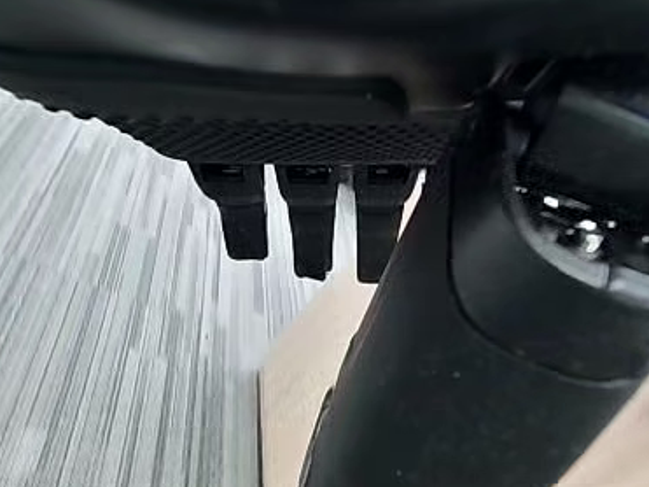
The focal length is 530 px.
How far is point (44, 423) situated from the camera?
0.803 m

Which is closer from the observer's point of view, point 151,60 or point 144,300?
point 151,60

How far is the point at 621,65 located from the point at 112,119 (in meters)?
0.066

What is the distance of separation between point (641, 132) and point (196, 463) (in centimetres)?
94.9

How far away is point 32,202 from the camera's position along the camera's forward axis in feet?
3.624

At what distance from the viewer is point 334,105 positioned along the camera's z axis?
0.064 m

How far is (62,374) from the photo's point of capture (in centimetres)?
87.4

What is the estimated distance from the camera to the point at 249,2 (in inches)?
2.03

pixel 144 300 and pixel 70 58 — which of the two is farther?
pixel 144 300

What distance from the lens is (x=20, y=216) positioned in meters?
1.058

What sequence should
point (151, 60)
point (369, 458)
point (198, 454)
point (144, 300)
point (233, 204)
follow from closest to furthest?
point (151, 60) < point (369, 458) < point (233, 204) < point (198, 454) < point (144, 300)

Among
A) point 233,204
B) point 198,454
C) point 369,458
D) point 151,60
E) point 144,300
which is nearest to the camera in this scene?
point 151,60

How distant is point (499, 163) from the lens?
6.1cm

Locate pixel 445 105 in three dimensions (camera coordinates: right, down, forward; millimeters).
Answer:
(15, -16, 63)

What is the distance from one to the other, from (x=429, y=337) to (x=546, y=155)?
2.6 cm

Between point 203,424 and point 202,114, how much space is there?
3.186 ft

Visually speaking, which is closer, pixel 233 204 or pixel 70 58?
pixel 70 58

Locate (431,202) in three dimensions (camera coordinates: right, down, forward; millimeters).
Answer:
(13, -5, 65)

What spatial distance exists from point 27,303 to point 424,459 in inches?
39.21

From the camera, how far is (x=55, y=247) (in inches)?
41.46

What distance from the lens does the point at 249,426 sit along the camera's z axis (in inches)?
39.88

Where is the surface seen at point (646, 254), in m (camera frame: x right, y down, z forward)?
(0.037, 0.001, 0.059)

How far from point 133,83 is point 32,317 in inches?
38.57
